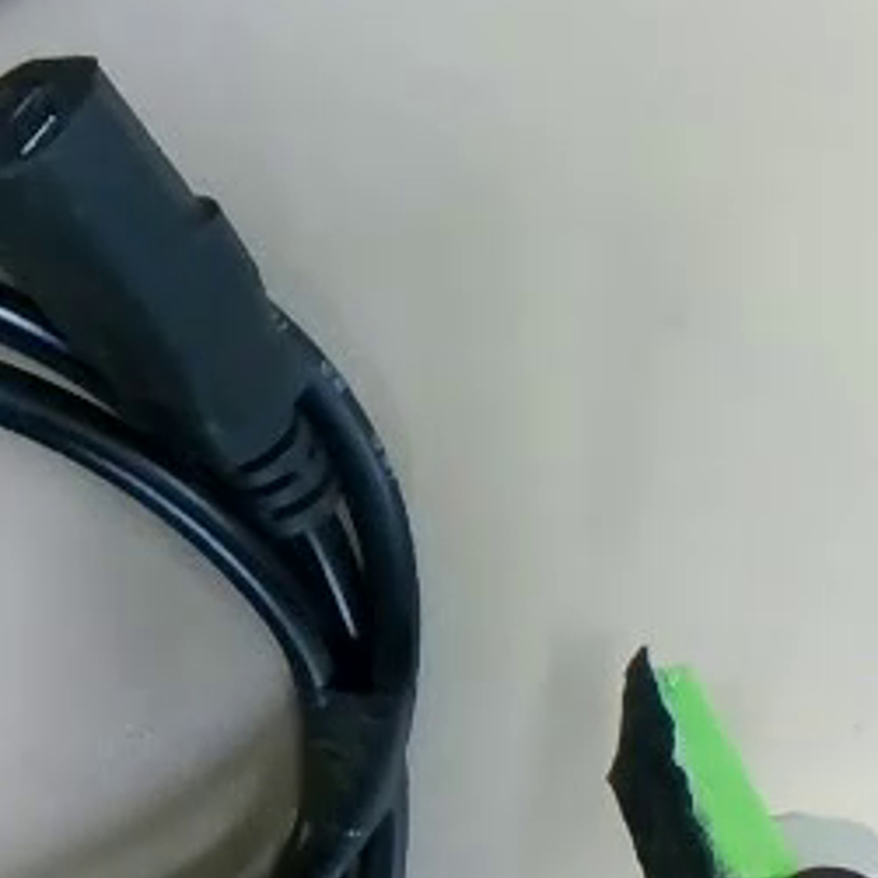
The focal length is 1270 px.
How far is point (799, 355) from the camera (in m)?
0.160
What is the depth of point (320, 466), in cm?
14.4
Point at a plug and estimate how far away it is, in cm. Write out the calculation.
Position in the image: (173, 313)
Edge pixels: (82, 358), (232, 231)
Span in the image = √((232 - 82)² + (358 - 231)²) = 197 px
Physical span ≈ 2.0 cm
Distance from the camera = focal length × physical span / span in the image = 1270 × 2.0 / 197 = 12.9 cm
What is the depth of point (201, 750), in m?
0.172
